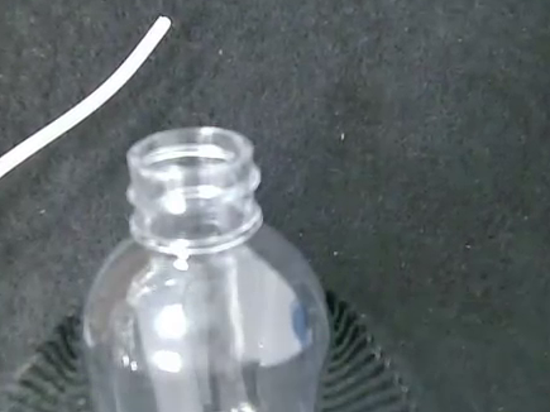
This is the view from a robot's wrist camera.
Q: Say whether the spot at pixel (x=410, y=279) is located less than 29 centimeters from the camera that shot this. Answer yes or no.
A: yes
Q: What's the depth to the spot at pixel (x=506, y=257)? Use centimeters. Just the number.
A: 16.1
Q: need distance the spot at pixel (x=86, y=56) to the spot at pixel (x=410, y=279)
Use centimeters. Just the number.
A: 10.4
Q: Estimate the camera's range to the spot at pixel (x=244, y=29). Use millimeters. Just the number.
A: 151
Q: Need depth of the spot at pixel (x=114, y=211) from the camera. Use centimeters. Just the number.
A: 14.8
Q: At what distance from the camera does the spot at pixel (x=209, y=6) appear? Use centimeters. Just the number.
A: 15.0
